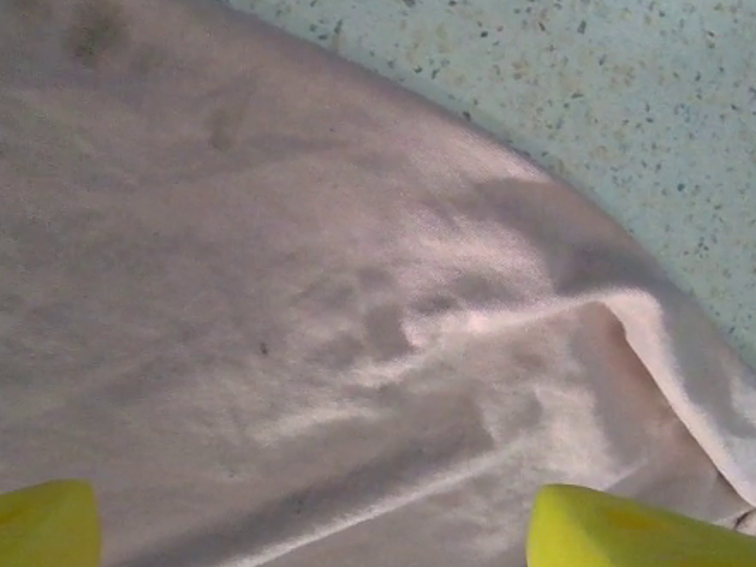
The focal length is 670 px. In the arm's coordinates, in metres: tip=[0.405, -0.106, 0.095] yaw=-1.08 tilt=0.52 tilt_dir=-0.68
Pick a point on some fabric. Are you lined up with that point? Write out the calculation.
Fabric: pixel (93, 229)
Spot straight below the gripper: (158, 328)
Offset right in the picture: about -0.013 m
Offset up in the picture: about 0.026 m
Picture right, in the arm's axes = (cos(yaw), sin(yaw)) = (cos(-1.08), sin(-1.08)) = (0.471, -0.882)
Picture up, in the arm's axes = (-sin(yaw), cos(yaw)) = (0.882, 0.471)
Move = offset right * picture right + offset up * picture up = -0.013 * (0.471, -0.882) + 0.026 * (0.882, 0.471) = (0.017, 0.024) m
New position = tip + move = (0.405, -0.106) + (0.017, 0.024) = (0.422, -0.082) m
Distance to move = sqrt(0.017^2 + 0.024^2) = 0.029 m
Lined up (within 0.02 m)? 0.029 >= 0.02, so no
